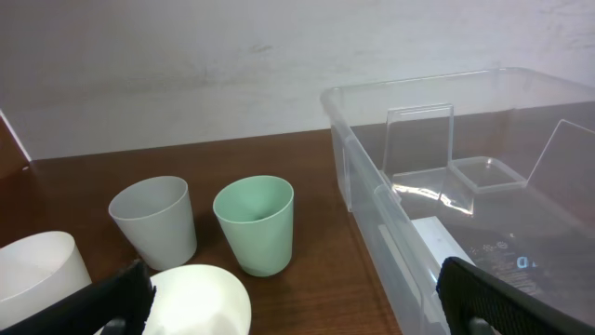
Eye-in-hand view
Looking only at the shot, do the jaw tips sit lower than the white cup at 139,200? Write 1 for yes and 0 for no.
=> 1
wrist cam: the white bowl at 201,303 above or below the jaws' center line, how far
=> 0.16 m down
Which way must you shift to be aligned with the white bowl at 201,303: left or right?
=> Left
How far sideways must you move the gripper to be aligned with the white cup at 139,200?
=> 0.18 m left
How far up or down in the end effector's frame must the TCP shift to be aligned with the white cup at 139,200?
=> 0.11 m down
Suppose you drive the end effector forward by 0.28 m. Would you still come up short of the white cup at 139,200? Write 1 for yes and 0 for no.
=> 0
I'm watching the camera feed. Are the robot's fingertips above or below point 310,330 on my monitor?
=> Above
